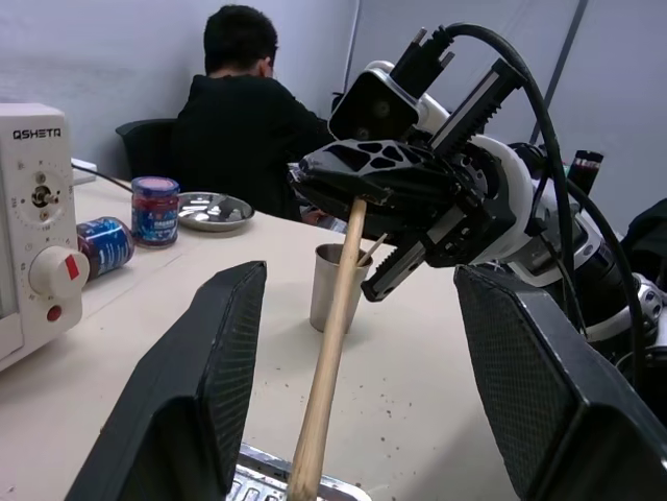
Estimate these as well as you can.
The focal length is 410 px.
What depth does the camera see the cup at (325, 283) at?
Options: 2.02 meters | 0.44 meters | 0.94 meters
0.44 meters

Which one is closer up, pixel (473, 229) or the wooden skewer at (331, 356)?
Options: the wooden skewer at (331, 356) | pixel (473, 229)
the wooden skewer at (331, 356)

how far away is pixel (625, 285) from the camera in this shot
Options: 0.15 meters | 0.22 meters
0.22 meters

Can you tell how far pixel (415, 148) is from the camera?
Options: 0.20 meters | 0.10 meters
0.20 meters

From the camera, how far is pixel (24, 303)?
Options: 0.29 meters | 0.14 meters
0.29 meters

Calculate the distance from the cup at (325, 283) to the wooden skewer at (331, 356).
Options: 0.52 meters | 0.79 meters | 0.34 meters
0.34 meters

